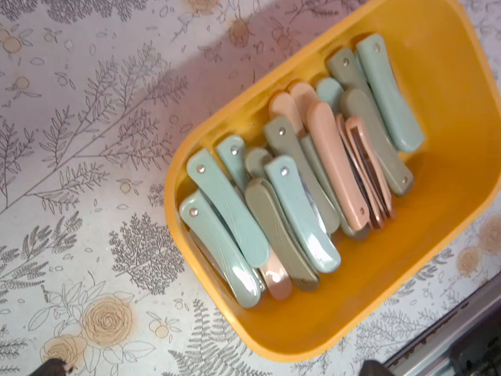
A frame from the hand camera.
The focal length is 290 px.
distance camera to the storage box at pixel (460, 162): 24.1 centimetres
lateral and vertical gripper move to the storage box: Right 19.7 centimetres; up 0.7 centimetres
